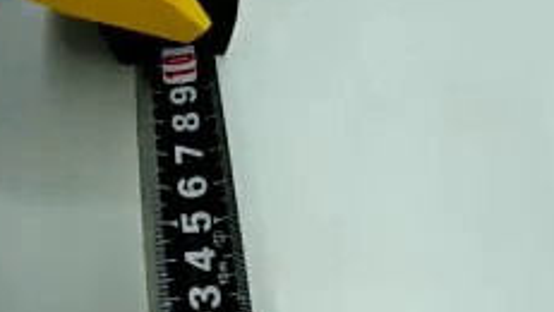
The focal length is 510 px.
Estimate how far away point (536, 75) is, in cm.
15.9
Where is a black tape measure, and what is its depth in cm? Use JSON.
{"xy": [200, 291], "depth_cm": 11.7}
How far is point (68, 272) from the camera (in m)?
0.139
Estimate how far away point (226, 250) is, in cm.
12.1
